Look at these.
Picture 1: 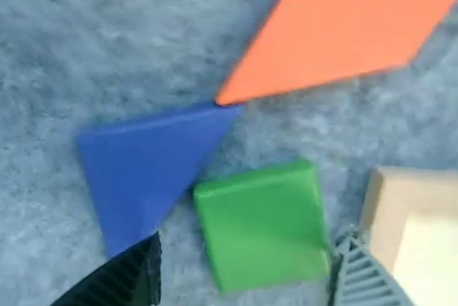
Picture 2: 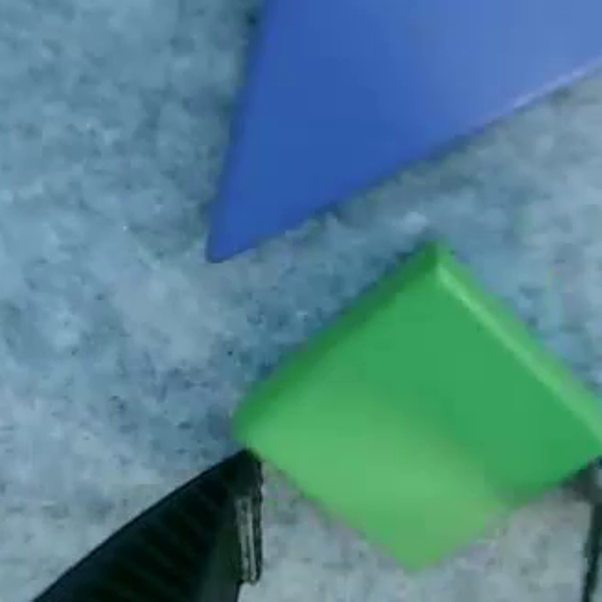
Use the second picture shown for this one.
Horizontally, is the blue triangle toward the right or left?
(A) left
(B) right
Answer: B
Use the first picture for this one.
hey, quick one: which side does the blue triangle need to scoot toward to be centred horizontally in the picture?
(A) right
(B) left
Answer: A
